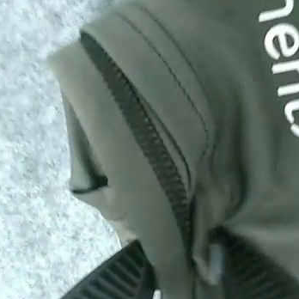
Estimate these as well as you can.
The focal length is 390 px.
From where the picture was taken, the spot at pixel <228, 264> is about 0.108 m away.
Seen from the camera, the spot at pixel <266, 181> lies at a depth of 0.145 m.
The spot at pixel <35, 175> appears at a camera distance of 0.184 m.
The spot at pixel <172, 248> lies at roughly 0.117 m from the camera.
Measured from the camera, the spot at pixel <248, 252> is 0.112 m away.
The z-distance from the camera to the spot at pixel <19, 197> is 0.188 m.
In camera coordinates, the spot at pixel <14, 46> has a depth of 0.169 m.
